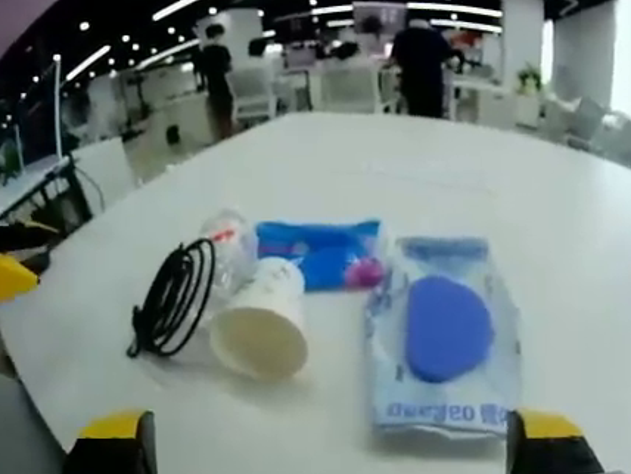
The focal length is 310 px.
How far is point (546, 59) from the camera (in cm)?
313.8
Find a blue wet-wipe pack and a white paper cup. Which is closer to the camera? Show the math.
Blue wet-wipe pack: at (441, 318), depth ~ 24.3 cm
White paper cup: at (257, 335), depth ~ 20.4 cm
Comparison: 20.4 < 24.3
Closer: white paper cup
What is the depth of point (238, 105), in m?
2.628
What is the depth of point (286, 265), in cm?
25.6
